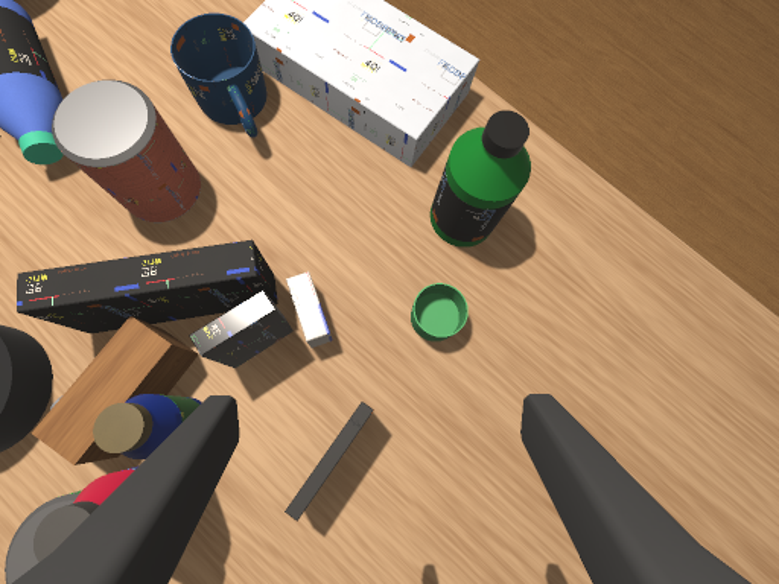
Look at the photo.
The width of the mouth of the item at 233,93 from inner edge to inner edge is 2.8 inches.
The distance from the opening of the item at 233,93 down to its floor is 2.5 inches.
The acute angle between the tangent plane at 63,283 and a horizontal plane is 0°.
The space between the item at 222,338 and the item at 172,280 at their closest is 0.4 inches.
